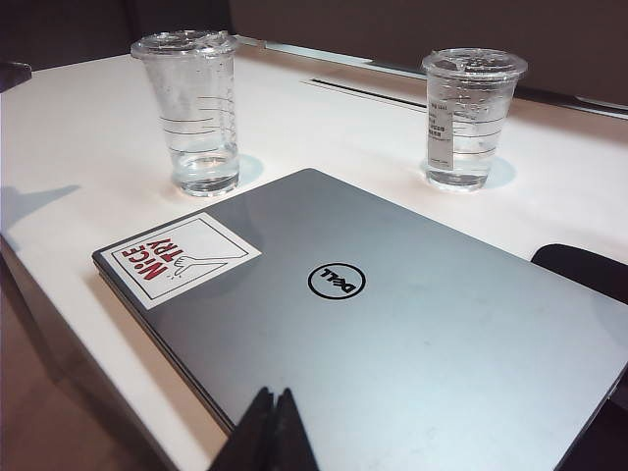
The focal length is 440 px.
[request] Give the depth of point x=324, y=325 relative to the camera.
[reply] 270 mm
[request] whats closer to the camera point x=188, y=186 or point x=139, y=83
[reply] Point x=188, y=186
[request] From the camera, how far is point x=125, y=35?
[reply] 1045 mm
